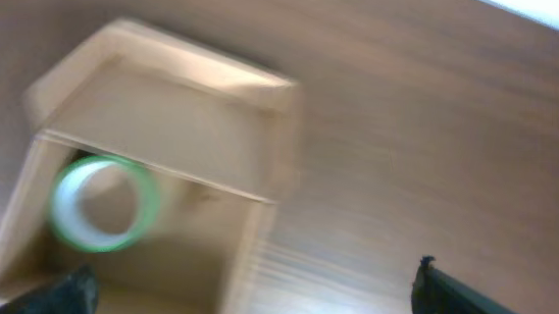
* **the green tape roll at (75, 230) lateral side vs the fingertips:** left
* **distance from camera to the green tape roll (inches):** 13.3
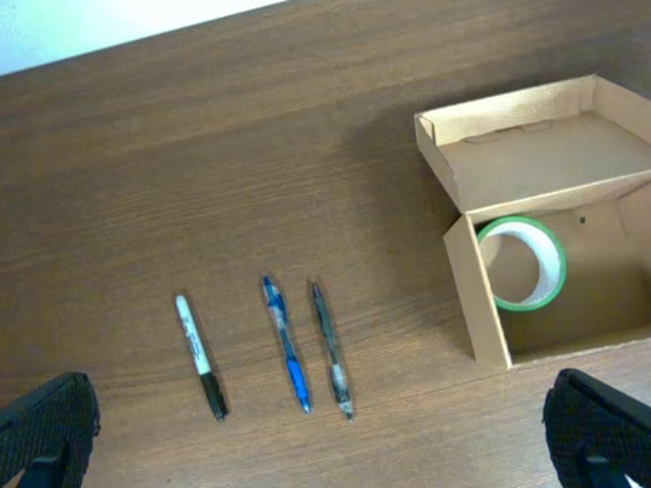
* **the green tape roll lateral side vs the fingertips:** right
* **distance from camera to the green tape roll (inches):** 17.8
